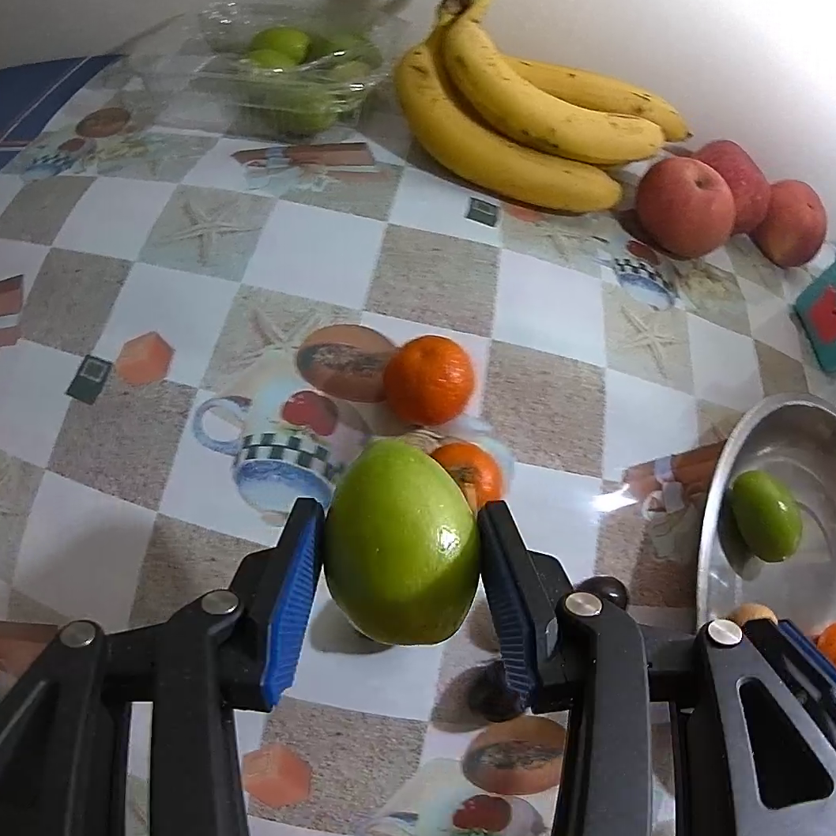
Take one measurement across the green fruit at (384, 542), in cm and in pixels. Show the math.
True size ≈ 3.5 cm
Endpoints: (324, 542), (477, 542)
Apparent size = 477 - 324 = 153 px
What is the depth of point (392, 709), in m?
0.169
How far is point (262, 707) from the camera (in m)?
0.063
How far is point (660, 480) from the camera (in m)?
0.226
